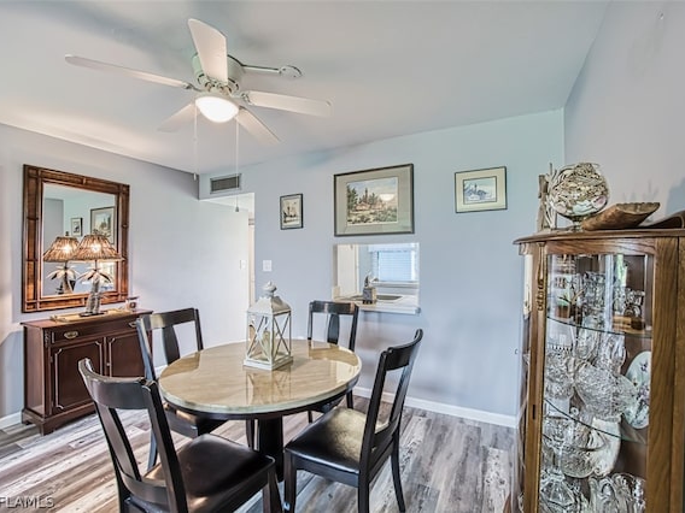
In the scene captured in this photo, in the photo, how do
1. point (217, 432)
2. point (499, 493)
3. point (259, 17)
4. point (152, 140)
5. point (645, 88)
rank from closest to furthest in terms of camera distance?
point (645, 88) < point (259, 17) < point (499, 493) < point (217, 432) < point (152, 140)

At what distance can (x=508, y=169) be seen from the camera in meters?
2.62

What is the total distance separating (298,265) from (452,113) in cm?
211

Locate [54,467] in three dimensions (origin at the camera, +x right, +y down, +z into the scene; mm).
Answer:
(-1852, 1368, 2225)

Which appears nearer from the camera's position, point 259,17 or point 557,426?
point 557,426

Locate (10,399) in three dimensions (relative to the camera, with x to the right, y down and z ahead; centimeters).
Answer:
(-269, 116, 281)

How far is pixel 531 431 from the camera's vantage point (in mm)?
1138

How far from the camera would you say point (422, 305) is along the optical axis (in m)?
2.96

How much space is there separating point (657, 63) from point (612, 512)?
4.76 feet

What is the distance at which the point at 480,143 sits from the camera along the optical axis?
272cm

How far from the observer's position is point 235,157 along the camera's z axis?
3.72 m

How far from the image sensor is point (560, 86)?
2108mm

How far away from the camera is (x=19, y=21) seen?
1604 millimetres

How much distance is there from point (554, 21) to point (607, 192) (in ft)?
3.39

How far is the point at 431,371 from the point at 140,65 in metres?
3.03

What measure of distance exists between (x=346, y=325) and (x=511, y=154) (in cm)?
213

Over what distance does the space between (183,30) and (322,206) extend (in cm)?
202

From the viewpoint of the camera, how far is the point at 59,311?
3134mm

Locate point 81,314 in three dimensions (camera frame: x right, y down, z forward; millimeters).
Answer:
(-2273, 511, 2999)

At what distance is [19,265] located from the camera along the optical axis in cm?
288

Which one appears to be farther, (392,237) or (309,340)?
(392,237)

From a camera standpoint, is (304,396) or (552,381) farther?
(304,396)

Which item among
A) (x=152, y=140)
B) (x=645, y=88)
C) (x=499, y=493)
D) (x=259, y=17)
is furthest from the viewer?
(x=152, y=140)
